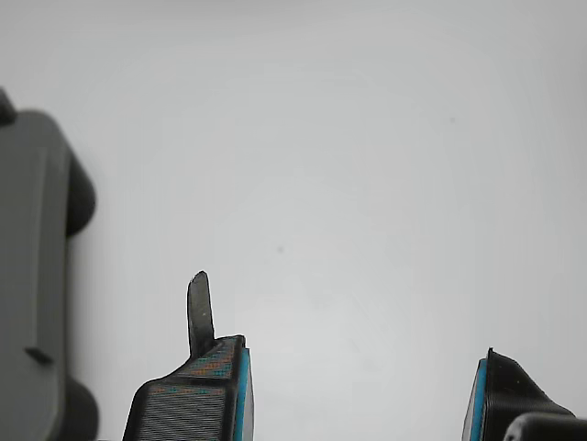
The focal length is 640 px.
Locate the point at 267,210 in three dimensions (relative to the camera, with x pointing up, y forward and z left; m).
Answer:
(0.012, 0.319, 0.018)

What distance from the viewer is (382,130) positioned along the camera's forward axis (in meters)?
0.336

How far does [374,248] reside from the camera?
0.308 m

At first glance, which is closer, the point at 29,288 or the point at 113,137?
the point at 29,288

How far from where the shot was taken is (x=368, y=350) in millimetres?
287

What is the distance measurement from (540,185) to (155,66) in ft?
0.769

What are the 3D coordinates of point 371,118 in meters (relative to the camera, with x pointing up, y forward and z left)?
(0.063, 0.339, -0.036)

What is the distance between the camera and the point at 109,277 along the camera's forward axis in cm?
30.8

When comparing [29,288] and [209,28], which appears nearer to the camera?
[29,288]

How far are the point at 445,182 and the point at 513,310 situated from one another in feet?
0.251

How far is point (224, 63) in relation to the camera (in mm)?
360

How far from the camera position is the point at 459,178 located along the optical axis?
322 millimetres

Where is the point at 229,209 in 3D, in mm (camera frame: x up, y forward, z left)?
(13, 320, 37)

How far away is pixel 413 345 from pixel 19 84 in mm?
292

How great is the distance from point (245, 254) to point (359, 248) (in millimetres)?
55

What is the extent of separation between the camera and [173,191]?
32.6cm

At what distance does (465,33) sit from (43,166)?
0.259 meters

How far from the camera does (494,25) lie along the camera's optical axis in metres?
0.367

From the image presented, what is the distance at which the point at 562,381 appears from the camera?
27.4cm

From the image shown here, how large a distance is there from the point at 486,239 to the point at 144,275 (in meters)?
0.172
